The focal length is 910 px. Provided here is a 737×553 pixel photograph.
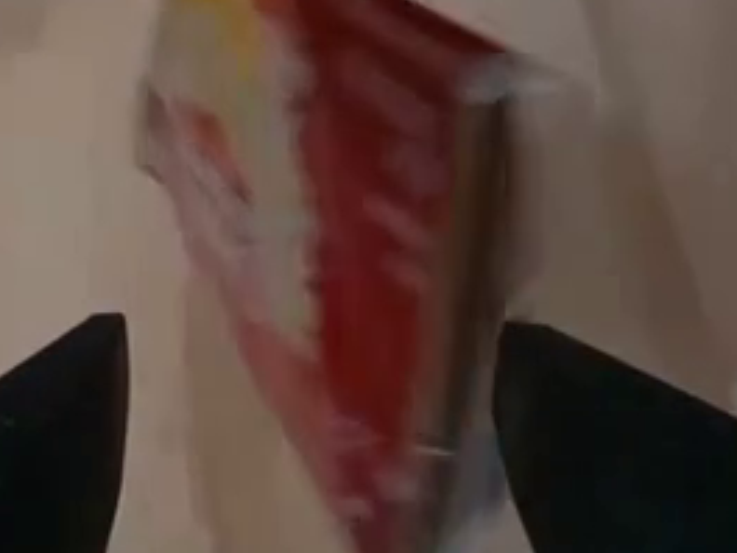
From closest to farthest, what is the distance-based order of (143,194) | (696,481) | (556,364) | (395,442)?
(696,481) → (556,364) → (395,442) → (143,194)

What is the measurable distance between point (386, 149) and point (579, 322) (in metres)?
0.142

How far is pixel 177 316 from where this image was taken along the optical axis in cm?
27.2

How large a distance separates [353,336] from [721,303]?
145 millimetres

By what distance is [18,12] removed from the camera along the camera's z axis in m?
0.322

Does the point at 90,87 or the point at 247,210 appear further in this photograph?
the point at 90,87

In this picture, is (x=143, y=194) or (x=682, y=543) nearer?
(x=682, y=543)

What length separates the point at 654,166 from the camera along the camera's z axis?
26.1cm

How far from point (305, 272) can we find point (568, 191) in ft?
0.462

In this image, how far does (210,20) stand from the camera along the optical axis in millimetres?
155

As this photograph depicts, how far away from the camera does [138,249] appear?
282 millimetres

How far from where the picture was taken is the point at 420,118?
4.65 inches

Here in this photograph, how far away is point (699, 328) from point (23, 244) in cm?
20.4

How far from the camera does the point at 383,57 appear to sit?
120 mm

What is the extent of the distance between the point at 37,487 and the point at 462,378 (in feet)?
0.238

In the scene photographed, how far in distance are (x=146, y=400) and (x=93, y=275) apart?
0.046 m

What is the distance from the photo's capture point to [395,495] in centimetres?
14.1

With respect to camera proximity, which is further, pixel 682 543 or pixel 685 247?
pixel 685 247

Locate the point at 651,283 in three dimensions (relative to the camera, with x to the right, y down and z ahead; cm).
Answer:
(7.4, 0.1, 25.2)

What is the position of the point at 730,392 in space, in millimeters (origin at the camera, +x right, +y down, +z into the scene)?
(88, 28, 241)

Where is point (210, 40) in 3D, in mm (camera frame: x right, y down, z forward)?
(-28, -42, 156)

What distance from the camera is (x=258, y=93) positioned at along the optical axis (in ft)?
0.467

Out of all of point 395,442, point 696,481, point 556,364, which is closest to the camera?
point 696,481
